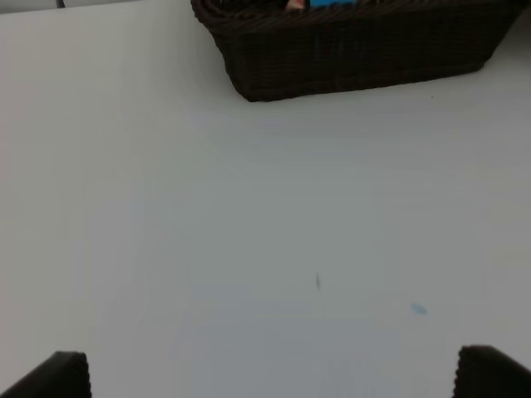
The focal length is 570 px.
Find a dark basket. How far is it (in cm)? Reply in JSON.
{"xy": [281, 53], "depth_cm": 44.8}
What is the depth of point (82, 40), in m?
0.572
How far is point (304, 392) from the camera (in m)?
0.336
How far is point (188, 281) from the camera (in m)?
0.390
